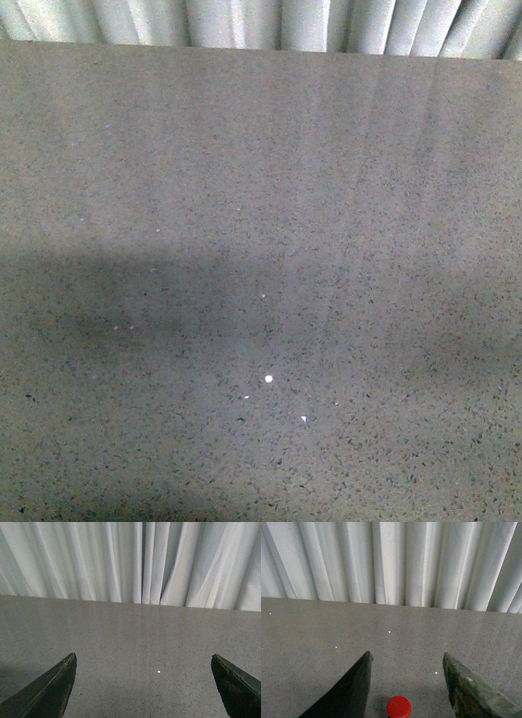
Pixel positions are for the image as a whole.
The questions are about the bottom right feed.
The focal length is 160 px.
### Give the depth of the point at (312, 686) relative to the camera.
I'd estimate 361 millimeters.

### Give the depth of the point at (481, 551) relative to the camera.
I'd estimate 555 millimeters.

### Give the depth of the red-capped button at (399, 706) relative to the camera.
I'd estimate 243 millimeters.

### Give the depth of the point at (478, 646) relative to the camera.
I'd estimate 474 millimeters.

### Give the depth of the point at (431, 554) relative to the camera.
I'd estimate 590 millimeters.

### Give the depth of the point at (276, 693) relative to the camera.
I'd estimate 347 millimeters.

